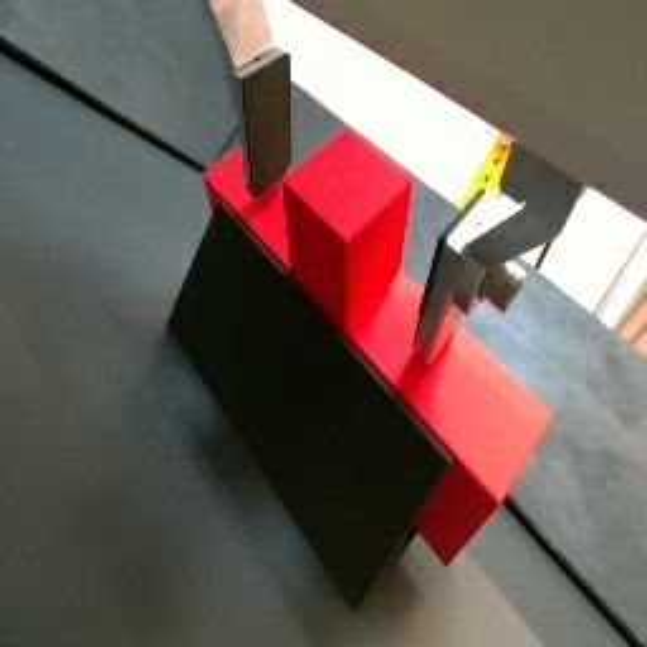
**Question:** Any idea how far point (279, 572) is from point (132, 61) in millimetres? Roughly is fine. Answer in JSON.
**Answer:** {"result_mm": 425}

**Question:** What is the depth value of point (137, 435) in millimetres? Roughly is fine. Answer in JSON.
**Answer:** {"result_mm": 120}

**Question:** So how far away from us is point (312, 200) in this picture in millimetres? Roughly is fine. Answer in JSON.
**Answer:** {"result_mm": 122}

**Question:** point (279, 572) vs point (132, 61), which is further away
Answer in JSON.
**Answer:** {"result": "point (132, 61)"}

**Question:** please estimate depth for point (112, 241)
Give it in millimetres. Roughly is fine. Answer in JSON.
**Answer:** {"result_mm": 202}

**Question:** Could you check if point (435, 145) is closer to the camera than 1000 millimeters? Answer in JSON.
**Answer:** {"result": true}

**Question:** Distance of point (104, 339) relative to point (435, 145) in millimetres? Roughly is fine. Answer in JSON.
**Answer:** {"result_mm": 650}

